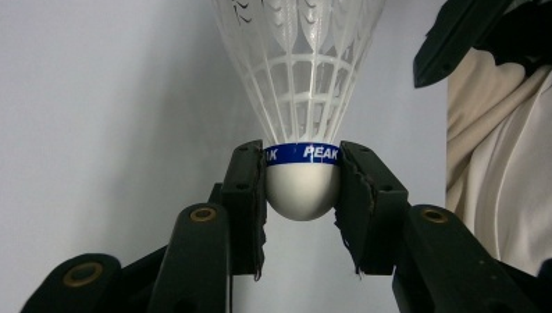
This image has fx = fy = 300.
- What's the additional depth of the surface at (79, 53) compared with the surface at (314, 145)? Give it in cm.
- My estimate is 13.0 cm.
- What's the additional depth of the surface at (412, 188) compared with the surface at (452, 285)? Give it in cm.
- My estimate is 16.0 cm.
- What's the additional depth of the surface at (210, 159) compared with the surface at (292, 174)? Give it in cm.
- My estimate is 11.7 cm.
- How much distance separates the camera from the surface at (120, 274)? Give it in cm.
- It's about 5.9 cm away.
